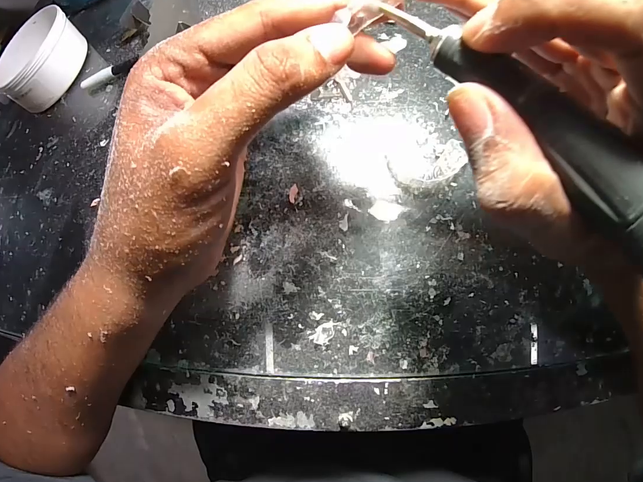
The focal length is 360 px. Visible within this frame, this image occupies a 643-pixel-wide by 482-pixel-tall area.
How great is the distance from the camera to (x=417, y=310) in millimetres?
195

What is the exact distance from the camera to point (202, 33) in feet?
0.341

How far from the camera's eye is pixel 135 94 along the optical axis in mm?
104

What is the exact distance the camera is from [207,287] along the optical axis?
0.206m

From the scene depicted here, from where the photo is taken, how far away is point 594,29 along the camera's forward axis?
50 mm

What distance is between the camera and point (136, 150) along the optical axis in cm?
10.0

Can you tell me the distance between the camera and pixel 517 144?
0.249 ft

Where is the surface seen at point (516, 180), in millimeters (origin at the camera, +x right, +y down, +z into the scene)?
(46, -15, 76)

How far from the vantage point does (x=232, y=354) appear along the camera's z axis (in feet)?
0.656

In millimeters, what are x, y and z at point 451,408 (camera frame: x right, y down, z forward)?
(73, 98, 184)

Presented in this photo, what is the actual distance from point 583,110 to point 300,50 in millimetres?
80

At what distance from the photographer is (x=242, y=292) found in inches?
8.05

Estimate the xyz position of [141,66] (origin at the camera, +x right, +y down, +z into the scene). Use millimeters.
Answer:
(-65, -61, 105)
